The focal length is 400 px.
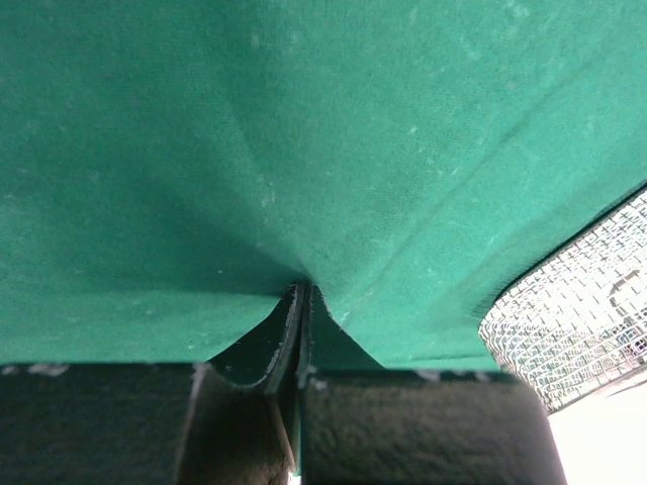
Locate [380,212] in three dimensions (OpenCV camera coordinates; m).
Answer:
(0.019, -0.011, 0.129)

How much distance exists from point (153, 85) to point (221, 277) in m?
0.067

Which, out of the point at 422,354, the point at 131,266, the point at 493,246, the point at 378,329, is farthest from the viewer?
the point at 422,354

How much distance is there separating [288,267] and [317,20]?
0.080 metres

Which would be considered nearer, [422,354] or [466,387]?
[466,387]

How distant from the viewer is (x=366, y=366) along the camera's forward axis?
0.075 m

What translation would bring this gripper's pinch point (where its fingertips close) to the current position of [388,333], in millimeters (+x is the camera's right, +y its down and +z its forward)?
(42, 31, 69)

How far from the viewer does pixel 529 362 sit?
7.98 inches

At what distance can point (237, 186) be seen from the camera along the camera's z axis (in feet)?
0.331

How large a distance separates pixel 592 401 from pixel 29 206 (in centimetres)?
22.5

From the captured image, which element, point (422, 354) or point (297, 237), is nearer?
point (297, 237)

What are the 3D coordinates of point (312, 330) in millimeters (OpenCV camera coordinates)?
(-2, 20, 96)

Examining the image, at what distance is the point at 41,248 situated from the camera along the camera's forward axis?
0.094 metres

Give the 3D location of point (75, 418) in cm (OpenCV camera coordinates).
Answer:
(-1.9, 1.3, 3.0)

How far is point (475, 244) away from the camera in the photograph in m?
0.169

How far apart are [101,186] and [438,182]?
0.311 feet

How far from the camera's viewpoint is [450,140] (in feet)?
0.374

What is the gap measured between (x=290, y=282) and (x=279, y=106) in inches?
2.82

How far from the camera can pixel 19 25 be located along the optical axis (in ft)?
0.201

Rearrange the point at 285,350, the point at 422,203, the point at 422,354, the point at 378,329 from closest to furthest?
the point at 285,350, the point at 422,203, the point at 378,329, the point at 422,354

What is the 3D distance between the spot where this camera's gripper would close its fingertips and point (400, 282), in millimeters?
47

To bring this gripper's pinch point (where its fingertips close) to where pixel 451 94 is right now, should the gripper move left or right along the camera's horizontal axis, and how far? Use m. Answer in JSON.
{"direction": "right", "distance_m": 0.038}

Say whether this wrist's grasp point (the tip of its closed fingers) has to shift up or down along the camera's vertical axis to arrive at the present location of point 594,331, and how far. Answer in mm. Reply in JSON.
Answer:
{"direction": "down", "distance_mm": 23}

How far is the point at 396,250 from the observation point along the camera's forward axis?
0.151 meters

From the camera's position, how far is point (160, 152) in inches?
3.38

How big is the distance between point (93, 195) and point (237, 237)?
39 millimetres

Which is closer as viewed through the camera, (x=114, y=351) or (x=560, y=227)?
(x=114, y=351)
